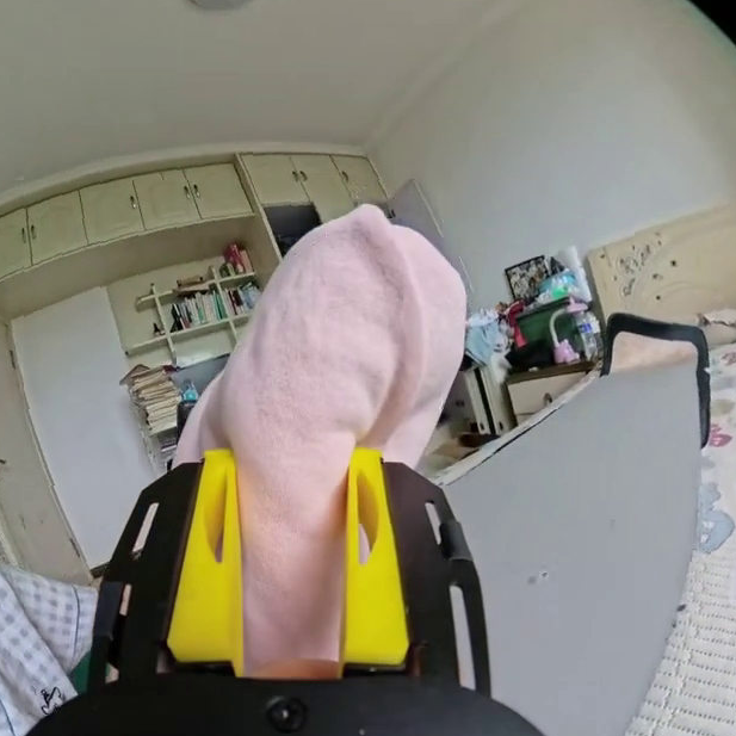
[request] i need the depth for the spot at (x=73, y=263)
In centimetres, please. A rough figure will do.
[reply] I'd say 180 cm.
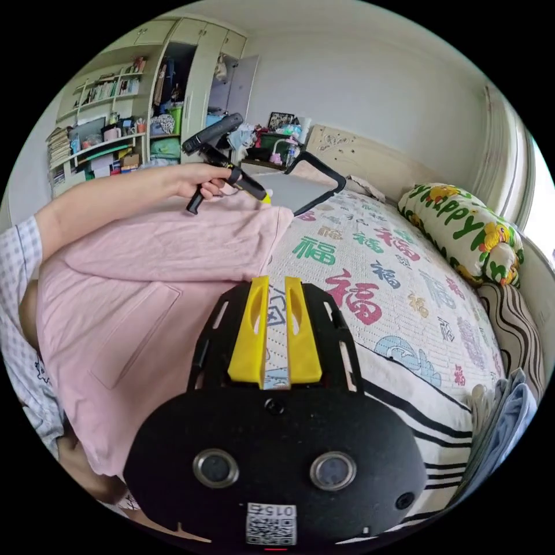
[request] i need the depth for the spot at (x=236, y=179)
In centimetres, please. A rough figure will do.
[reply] I'd say 29 cm.
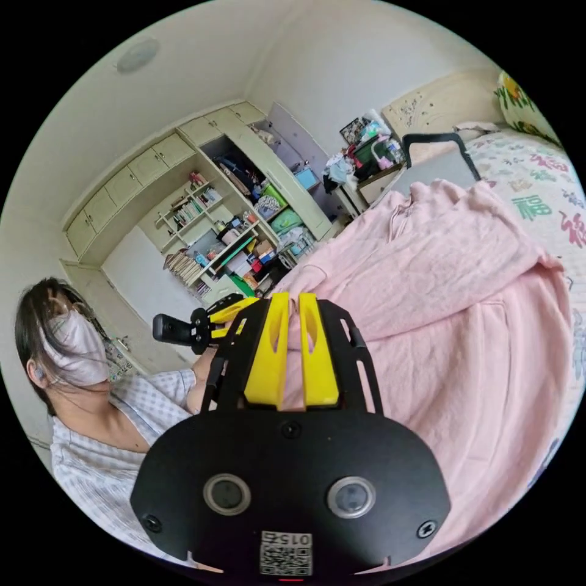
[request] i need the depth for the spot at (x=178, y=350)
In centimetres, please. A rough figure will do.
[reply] I'd say 236 cm.
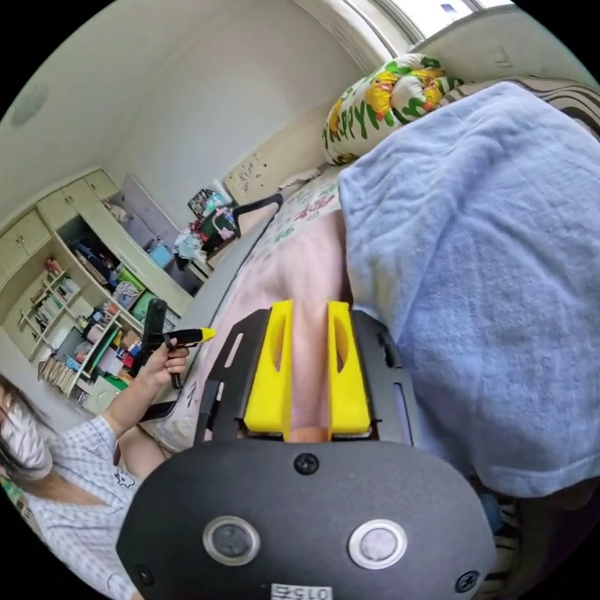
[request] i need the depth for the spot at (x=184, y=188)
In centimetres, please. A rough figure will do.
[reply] I'd say 224 cm.
